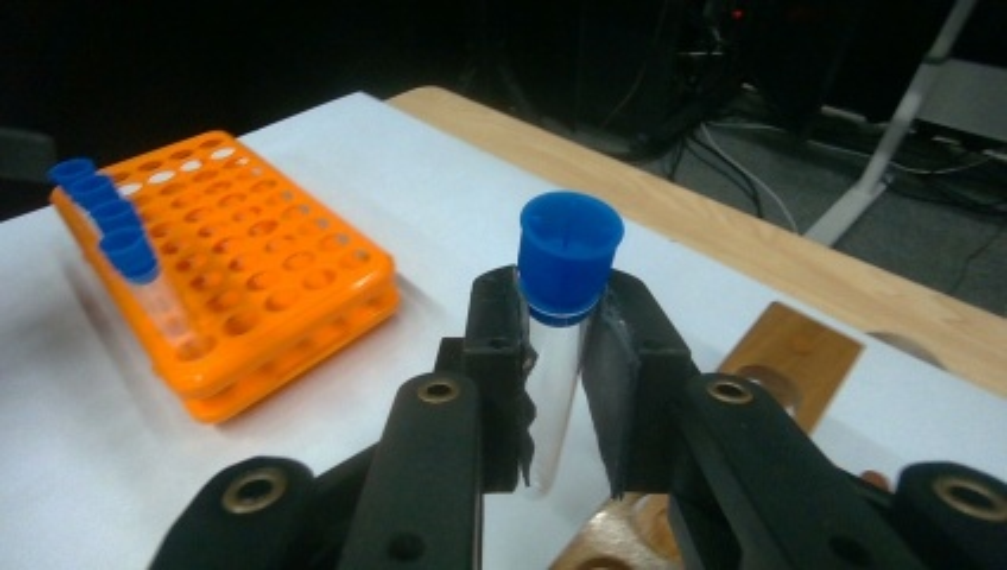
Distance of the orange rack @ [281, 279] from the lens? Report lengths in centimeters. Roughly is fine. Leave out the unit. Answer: 28
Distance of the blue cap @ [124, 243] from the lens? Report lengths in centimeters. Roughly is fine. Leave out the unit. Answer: 20
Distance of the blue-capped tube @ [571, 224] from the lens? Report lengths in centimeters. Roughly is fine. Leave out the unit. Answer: 7
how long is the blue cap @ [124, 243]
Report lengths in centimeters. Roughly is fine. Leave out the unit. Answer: 2
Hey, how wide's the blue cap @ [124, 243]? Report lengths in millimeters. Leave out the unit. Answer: 14
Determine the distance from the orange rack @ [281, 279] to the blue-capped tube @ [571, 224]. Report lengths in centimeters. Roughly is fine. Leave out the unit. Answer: 25
